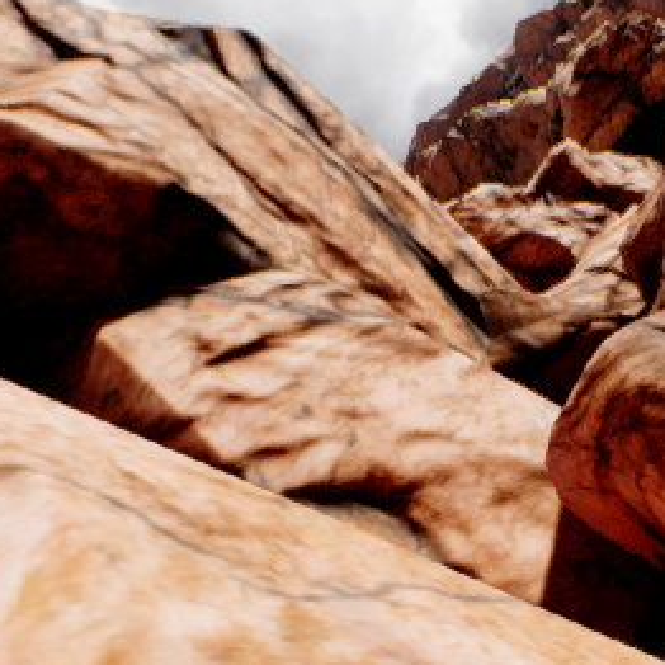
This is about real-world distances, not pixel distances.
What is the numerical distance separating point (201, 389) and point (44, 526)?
261 inches

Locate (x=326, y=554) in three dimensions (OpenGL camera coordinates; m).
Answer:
(-0.04, -1.65, -5.88)

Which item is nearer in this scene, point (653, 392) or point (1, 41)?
point (653, 392)

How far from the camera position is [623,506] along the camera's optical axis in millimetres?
7089

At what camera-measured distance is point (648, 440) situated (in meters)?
6.37

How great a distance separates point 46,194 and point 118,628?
422 inches

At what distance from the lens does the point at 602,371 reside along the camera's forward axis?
292 inches

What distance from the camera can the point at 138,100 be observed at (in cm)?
1653

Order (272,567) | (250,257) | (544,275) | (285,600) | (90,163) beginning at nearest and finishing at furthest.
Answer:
(285,600) → (272,567) → (90,163) → (250,257) → (544,275)

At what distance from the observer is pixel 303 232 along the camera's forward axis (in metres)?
17.7

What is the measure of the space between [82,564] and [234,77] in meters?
17.9

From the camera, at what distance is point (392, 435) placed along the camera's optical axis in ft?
33.5

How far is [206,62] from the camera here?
67.5 ft

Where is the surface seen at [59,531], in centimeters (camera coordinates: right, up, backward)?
(-145, -112, -462)

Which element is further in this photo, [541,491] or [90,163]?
[90,163]

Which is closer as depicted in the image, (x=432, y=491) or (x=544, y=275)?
(x=432, y=491)

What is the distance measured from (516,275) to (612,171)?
9968 millimetres

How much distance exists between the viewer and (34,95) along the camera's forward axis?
49.8ft

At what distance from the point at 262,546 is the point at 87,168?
963 cm

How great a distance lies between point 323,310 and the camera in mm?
13178

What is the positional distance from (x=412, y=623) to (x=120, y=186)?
417 inches

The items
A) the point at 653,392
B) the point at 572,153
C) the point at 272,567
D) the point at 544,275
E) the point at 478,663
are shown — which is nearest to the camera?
the point at 478,663

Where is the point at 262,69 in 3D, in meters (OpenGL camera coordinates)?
(-1.44, 6.11, -21.69)
